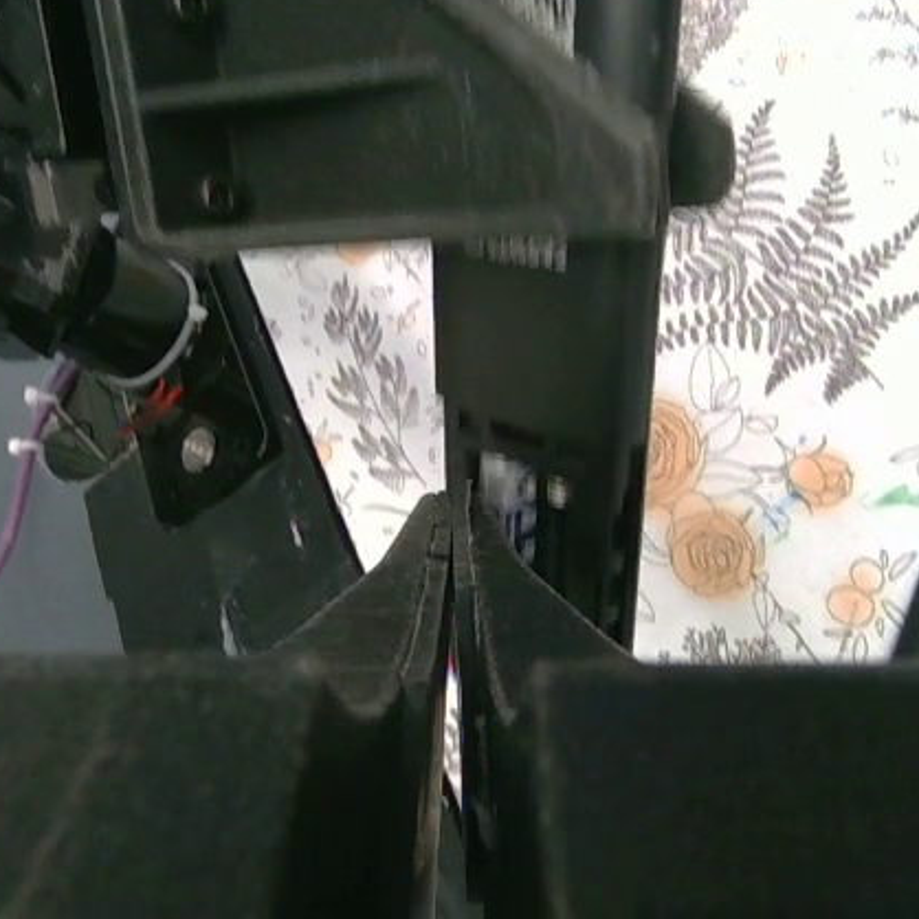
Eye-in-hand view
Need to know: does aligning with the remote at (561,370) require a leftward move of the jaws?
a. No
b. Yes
a
